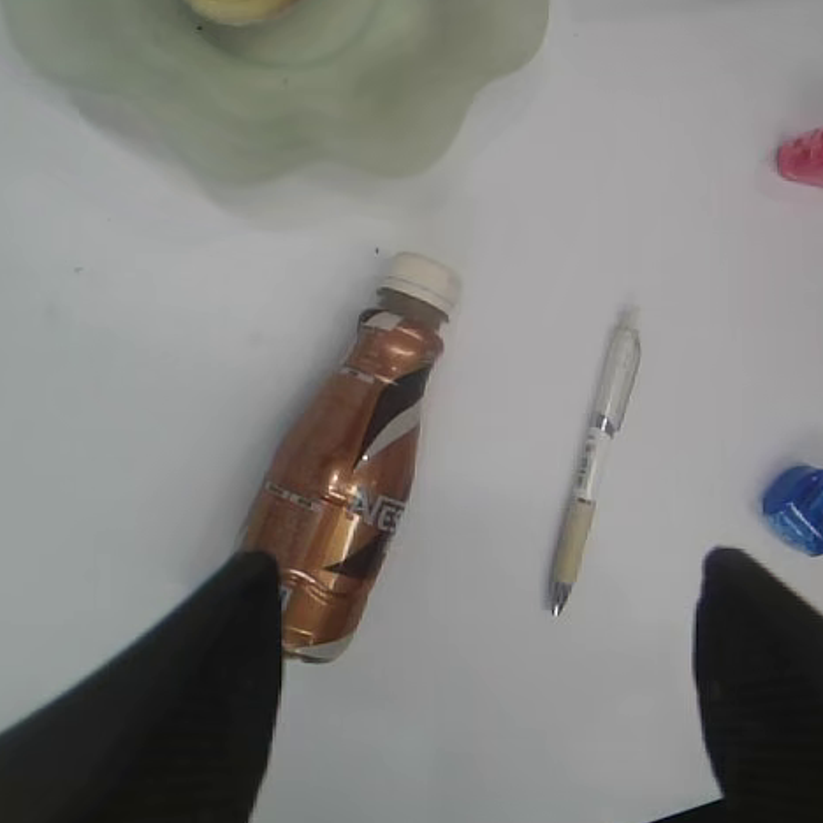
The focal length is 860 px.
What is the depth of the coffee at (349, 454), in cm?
34.0
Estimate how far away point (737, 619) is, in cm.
10.3
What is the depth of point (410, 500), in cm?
39.0
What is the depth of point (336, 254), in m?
0.383
